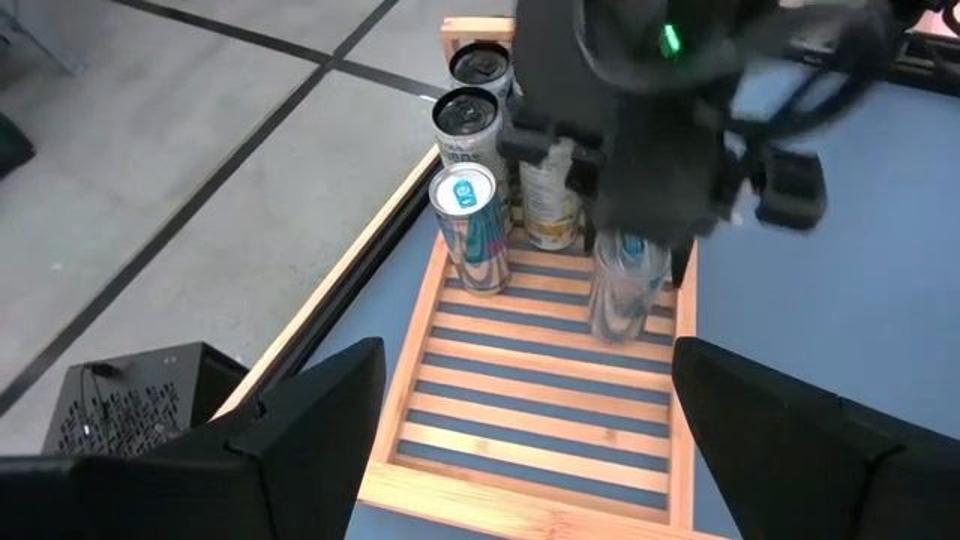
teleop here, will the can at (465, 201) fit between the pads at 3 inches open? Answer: yes
